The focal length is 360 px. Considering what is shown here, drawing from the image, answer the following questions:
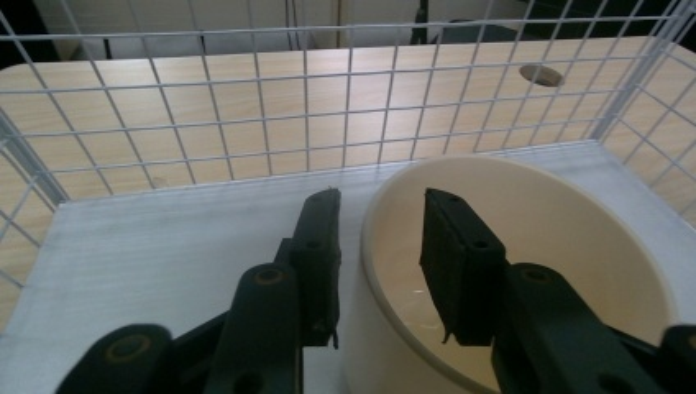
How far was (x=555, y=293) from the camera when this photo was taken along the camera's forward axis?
0.06 meters

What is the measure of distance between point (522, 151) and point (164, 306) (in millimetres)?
265

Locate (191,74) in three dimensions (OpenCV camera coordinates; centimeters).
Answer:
(-15.8, -12.4, 35.8)

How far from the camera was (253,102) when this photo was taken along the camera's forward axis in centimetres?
32.9

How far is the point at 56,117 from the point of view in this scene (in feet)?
0.97

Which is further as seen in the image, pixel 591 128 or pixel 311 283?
pixel 591 128

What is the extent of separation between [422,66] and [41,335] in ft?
1.26

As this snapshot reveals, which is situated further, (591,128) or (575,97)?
(575,97)

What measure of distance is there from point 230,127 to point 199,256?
0.467 ft

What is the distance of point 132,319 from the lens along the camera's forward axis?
17.0cm

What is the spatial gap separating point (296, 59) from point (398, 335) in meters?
0.37

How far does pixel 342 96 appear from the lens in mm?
344

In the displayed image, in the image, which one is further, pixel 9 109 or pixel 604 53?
pixel 604 53

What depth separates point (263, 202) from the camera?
0.22m

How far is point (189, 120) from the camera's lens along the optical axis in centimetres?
30.4

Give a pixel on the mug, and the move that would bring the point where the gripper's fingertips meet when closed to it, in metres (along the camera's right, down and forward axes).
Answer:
(588, 242), offset (0.084, 0.010, 0.025)

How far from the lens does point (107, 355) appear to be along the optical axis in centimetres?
5.2

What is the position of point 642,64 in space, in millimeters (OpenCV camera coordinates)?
(210, -94, 252)
